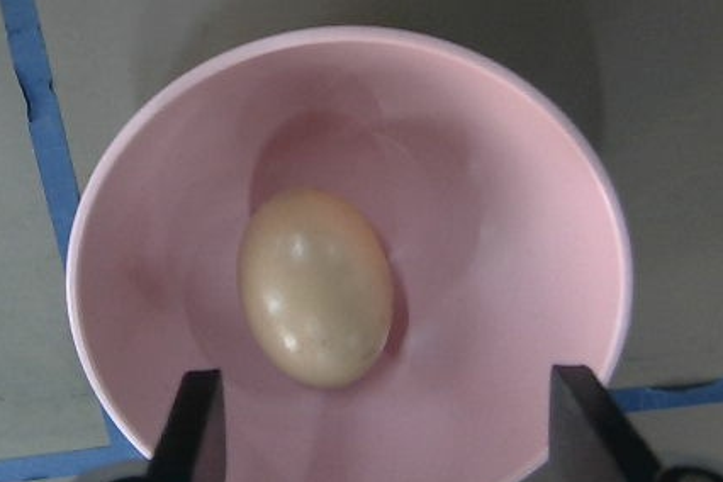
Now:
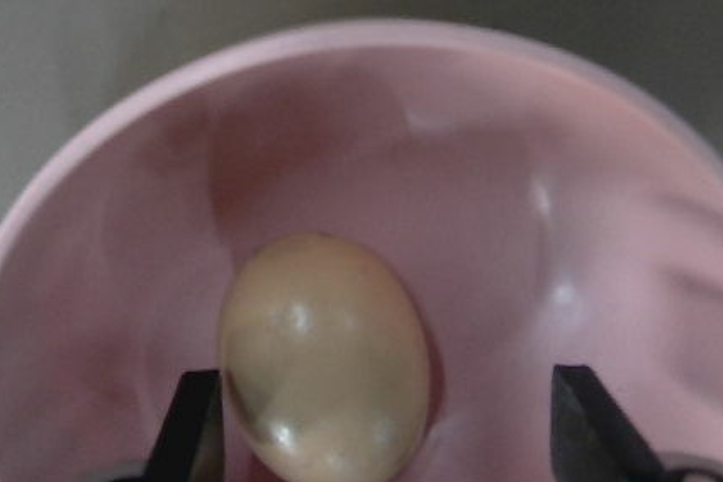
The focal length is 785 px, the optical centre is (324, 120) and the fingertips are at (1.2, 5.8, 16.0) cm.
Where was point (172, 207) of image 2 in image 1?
[211, 165]
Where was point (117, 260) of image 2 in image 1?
[170, 201]
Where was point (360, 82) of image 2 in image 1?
[348, 75]
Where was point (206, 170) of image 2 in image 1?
[237, 138]
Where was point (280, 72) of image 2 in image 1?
[291, 65]
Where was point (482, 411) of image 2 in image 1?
[436, 335]
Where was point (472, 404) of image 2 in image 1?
[429, 330]
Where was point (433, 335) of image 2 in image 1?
[398, 271]
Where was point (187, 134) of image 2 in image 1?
[223, 110]
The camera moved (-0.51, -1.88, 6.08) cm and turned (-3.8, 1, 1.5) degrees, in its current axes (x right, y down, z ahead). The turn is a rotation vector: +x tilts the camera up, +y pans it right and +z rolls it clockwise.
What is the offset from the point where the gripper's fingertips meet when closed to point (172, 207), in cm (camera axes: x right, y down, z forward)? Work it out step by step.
Same point in image 1: (211, 165)
Lens distortion: small
Without the rotation = (211, 165) rotated by (3.8, -1, -1.5) degrees = (198, 116)
Shift in y = 116 - 207 = -91 px
Pixels from centre = 116 - 120 = -4 px
Depth = (focal length · move down - pixels from centre · move ahead) / shift = (785 · (-1.88) - (-4) · 6.08) / (-91) = (-1475.8 - (-24.32)) / (-91) = -1451.48 / (-91) = 16.0 cm
Right of the camera = (x - centre x) · depth / focal length = (172 - 324) · 16.0 / 785 = -3.1 cm
Down from the camera = (y - centre y) · depth / focal length = (207 - 120) · 16.0 / 785 = 1.8 cm
From the fingertips = (right, down, depth) - fingertips = (-3.1, 1.8, 16.0) - (1.2, 5.8, 16.0) = (-4.3, -4.0, 0.0) cm
Between the fingers? no
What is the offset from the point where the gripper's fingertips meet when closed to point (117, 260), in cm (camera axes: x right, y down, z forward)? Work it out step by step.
Same point in image 1: (170, 201)
Lens distortion: small
Without the rotation = (170, 201) rotated by (3.8, -1, -1.5) degrees = (158, 153)
Shift in y = 153 - 260 = -107 px
Pixels from centre = 153 - 120 = 33 px
Depth = (focal length · move down - pixels from centre · move ahead) / shift = (785 · (-1.88) - 33 · 6.08) / (-107) = (-1475.8 - 200.64) / (-107) = -1676.44 / (-107) = 15.7 cm
Right of the camera = (x - centre x) · depth / focal length = (117 - 324) · 15.7 / 785 = -4.1 cm
Down from the camera = (y - centre y) · depth / focal length = (260 - 120) · 15.7 / 785 = 2.8 cm
From the fingertips = (right, down, depth) - fingertips = (-4.1, 2.8, 15.7) - (1.2, 5.8, 16.0) = (-5.3, -3.0, -0.3) cm
Between the fingers? no
